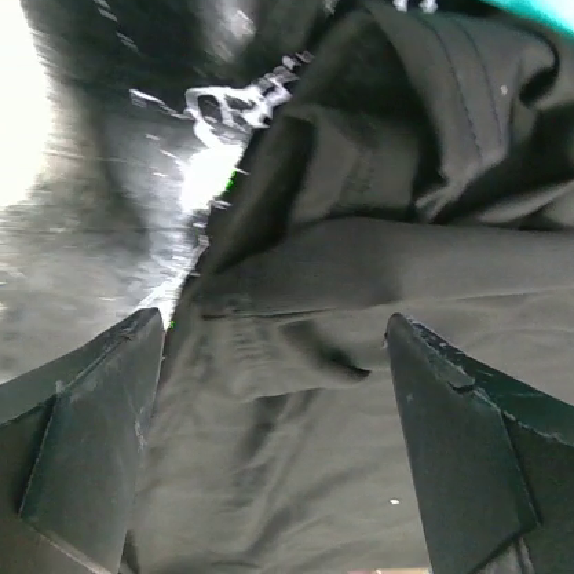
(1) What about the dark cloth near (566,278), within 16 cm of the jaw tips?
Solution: yes
